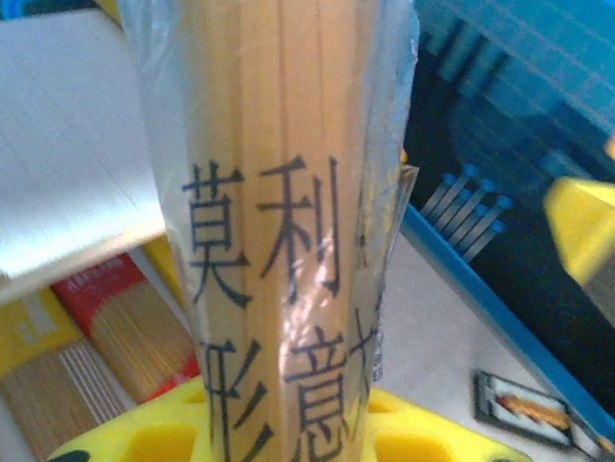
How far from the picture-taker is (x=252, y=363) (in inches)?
2.08

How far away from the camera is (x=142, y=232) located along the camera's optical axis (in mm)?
235

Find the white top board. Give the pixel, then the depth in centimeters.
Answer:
(15, 158), 23.1 centimeters

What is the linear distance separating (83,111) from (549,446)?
0.682 meters

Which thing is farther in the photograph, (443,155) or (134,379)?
(443,155)

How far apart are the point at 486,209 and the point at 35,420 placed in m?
0.670

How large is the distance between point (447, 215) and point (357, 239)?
2.580 feet

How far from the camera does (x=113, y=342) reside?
0.444 metres

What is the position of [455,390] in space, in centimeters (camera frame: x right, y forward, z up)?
(20.5, 63.6, -22.1)

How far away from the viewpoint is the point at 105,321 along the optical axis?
1.485 feet

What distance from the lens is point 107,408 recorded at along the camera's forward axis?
402 mm

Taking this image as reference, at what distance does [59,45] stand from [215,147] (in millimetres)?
314

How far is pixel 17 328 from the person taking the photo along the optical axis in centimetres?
41.8

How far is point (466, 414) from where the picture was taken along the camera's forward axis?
0.617 metres

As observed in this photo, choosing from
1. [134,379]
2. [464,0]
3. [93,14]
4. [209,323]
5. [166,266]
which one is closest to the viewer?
[209,323]

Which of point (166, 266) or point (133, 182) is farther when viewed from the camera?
point (166, 266)

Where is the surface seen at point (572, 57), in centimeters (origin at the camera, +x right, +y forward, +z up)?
(33.3, 59.1, 21.9)

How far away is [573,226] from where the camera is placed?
19.2cm
